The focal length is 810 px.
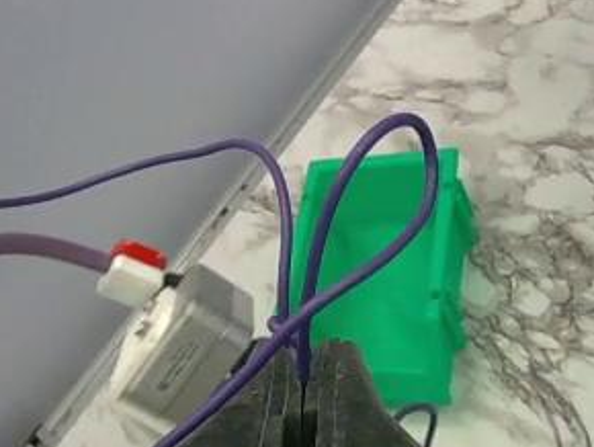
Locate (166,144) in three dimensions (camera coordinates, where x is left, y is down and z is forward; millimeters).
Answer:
(118, -72, 750)

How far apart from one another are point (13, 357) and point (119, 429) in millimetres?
118

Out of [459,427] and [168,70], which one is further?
[168,70]

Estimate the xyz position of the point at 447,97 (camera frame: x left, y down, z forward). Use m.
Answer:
(-0.137, -0.114, 0.726)

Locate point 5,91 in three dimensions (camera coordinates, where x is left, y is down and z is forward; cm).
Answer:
(21.9, -9.9, 62.3)

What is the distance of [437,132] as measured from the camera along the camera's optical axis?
0.707 m

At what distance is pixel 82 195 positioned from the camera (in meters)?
0.701

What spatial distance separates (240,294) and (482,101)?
1.579 ft

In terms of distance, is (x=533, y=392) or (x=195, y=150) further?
(x=195, y=150)

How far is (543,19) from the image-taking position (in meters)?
0.733

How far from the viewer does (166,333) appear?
253 mm

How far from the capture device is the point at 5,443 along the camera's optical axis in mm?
721

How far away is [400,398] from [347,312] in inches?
4.25

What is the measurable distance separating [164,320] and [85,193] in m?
0.470

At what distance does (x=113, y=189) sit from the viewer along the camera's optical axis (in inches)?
28.41

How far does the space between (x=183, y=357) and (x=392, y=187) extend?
394 millimetres

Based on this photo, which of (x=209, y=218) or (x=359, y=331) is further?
(x=209, y=218)

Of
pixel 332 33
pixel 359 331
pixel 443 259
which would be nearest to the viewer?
pixel 443 259

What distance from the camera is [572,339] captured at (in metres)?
0.550

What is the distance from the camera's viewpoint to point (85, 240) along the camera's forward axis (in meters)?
0.717

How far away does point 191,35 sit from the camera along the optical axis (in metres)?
0.732

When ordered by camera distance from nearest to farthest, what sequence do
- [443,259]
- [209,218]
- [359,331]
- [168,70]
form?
[443,259] < [359,331] < [168,70] < [209,218]

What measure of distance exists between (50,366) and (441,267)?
387 mm
